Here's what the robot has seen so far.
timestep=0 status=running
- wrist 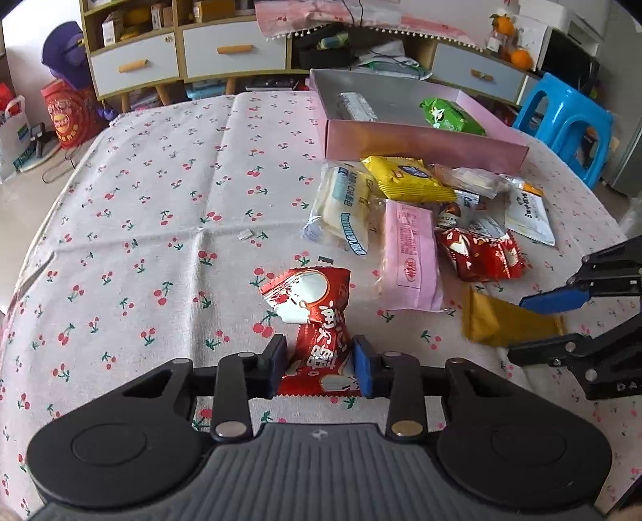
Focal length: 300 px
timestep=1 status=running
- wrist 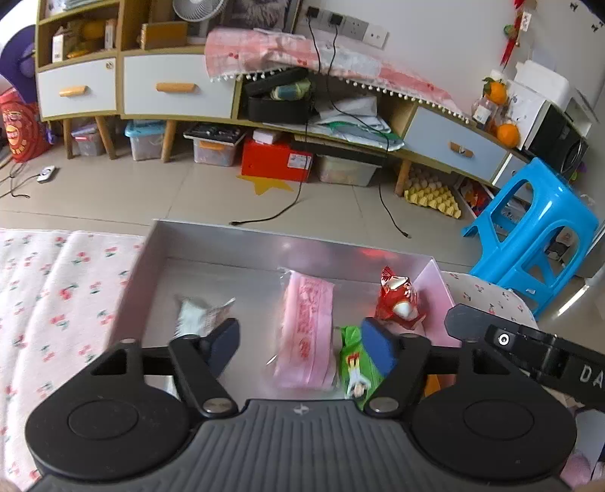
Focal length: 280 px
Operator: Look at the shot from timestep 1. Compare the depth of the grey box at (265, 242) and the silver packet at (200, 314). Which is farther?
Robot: grey box
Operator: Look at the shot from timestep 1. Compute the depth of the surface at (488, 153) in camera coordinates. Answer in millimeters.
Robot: 849
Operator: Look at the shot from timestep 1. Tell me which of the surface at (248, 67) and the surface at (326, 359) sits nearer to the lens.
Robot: surface at (326, 359)
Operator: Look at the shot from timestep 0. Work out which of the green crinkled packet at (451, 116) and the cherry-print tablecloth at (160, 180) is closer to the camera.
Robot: cherry-print tablecloth
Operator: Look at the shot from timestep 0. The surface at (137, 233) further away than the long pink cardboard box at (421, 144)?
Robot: no
